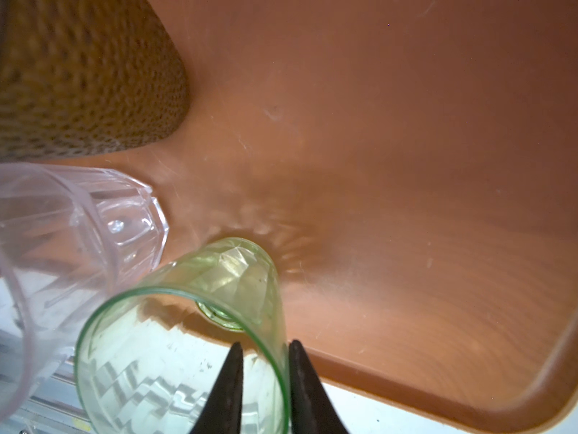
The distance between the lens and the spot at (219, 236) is 14.4 cm.
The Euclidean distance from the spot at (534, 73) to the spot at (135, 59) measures 17.0 cm.
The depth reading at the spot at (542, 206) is 13.7 cm.
